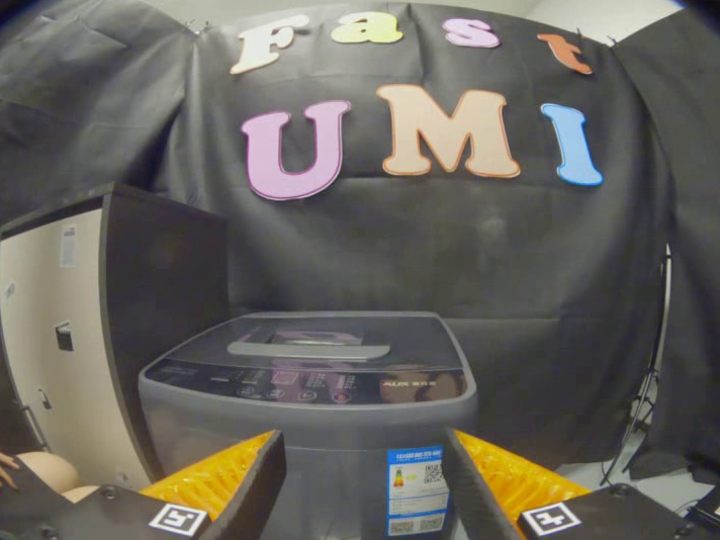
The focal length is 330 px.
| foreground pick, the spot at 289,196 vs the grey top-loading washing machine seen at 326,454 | the grey top-loading washing machine seen at 326,454 |
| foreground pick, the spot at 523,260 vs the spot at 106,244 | the spot at 106,244 |
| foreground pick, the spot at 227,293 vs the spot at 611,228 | the spot at 227,293 |
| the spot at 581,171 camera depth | 679 millimeters |
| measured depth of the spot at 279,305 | 773 millimeters |
